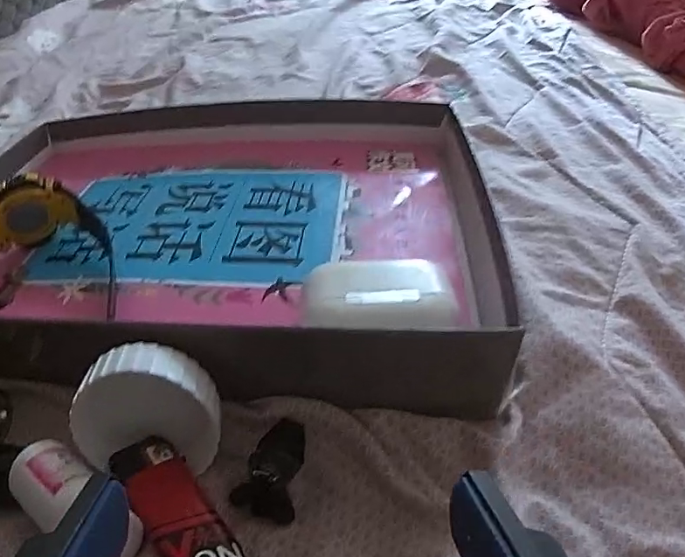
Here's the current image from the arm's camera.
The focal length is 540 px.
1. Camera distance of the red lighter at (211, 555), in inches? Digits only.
5.4
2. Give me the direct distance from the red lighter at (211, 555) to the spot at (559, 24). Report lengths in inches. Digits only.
30.1
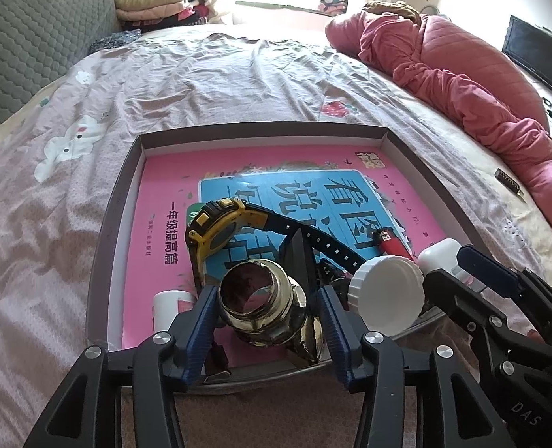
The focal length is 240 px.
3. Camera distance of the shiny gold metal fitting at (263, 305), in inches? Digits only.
4.0
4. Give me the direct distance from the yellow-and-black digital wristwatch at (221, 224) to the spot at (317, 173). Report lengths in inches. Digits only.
5.3
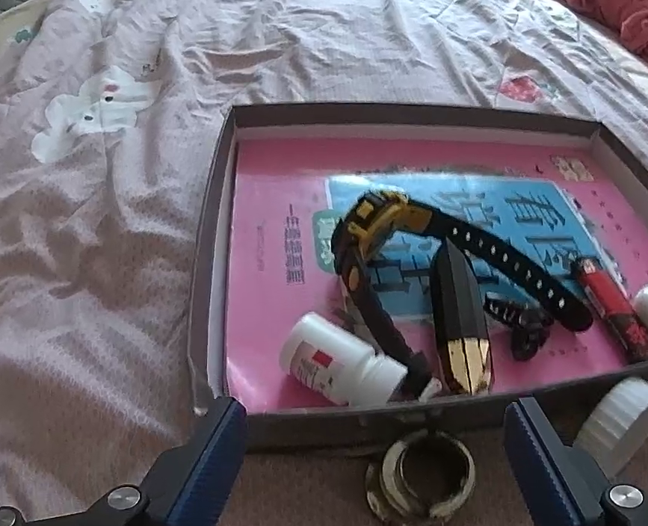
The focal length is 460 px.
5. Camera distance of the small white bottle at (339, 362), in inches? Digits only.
6.7
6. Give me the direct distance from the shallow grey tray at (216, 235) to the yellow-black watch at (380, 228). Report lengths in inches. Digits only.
3.3
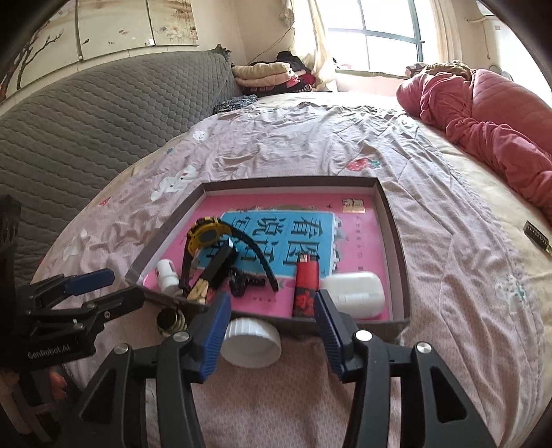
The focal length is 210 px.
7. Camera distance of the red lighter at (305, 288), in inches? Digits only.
7.5
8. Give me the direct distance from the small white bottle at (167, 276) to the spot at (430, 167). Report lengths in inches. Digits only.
20.6
